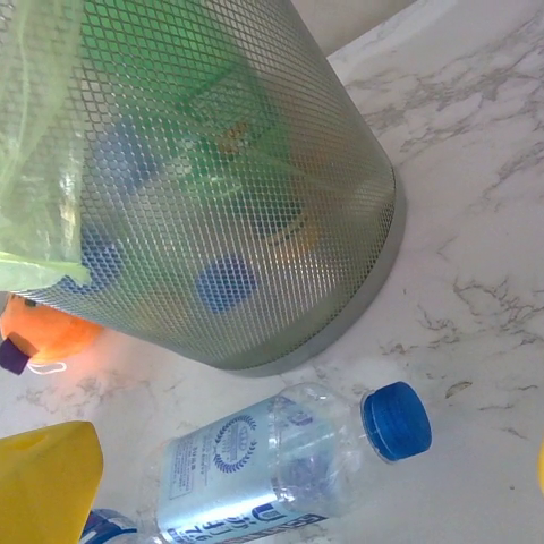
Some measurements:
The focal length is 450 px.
> Which word, left or right, makes 'the orange plush toy near (40, 329) is not to the ___ of the gripper' true from the camera's view?
right
> Suppose the robot wants the orange plush toy near (40, 329) to leave its view as fast as possible. Should it rotate the camera right or left?
right
